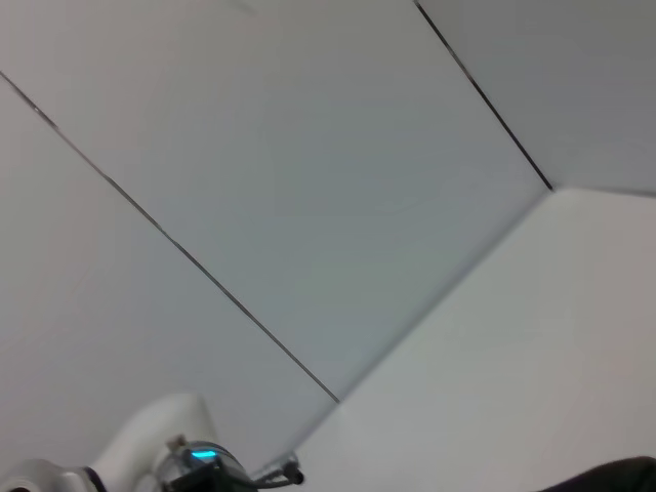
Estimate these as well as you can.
- Where along the depth axis is pixel (x=95, y=131), counting from the camera in inches?
- roughly 26.6 inches
- How far away from the viewer does pixel (x=219, y=231) sit in inches?
- roughly 28.8 inches
- between pixel (x=601, y=297) and pixel (x=110, y=379) which is further from camera
- pixel (x=110, y=379)
- Estimate the distance from the camera to pixel (x=310, y=295). I need it in inches.
- roughly 30.7 inches
- Find the depth of pixel (x=283, y=106). I need it in inches.
- roughly 28.8 inches
- What's the z-distance of pixel (x=573, y=252) from the camera in inches?
- roughly 27.4 inches
